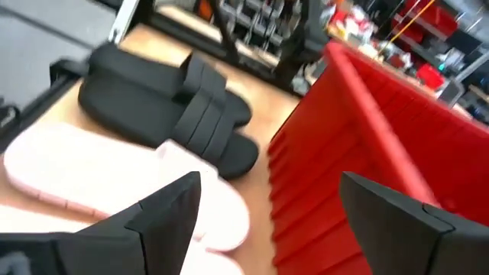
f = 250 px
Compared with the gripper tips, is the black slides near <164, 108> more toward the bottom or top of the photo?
The black slides near <164, 108> is closer to the top edge than the gripper tips.

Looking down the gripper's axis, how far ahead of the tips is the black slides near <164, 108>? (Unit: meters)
Something like 0.246 meters.

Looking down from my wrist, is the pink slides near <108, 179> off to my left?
Yes

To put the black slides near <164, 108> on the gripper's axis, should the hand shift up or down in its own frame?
To aim directly at the black slides near <164, 108>, the end effector must shift, in its own frame, down.

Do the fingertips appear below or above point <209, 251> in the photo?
The fingertips appear above point <209, 251> in the photo.

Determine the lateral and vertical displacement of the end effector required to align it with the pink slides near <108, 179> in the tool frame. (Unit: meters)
The alignment correction needed for the pink slides near <108, 179> in the gripper's frame is 0.148 meters left and 0.070 meters down.

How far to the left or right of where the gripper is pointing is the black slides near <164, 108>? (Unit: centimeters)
Roughly 12.5 centimeters left for the black slides near <164, 108>.

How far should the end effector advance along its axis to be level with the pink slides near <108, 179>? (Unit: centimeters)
Around 12.0 centimeters to go.

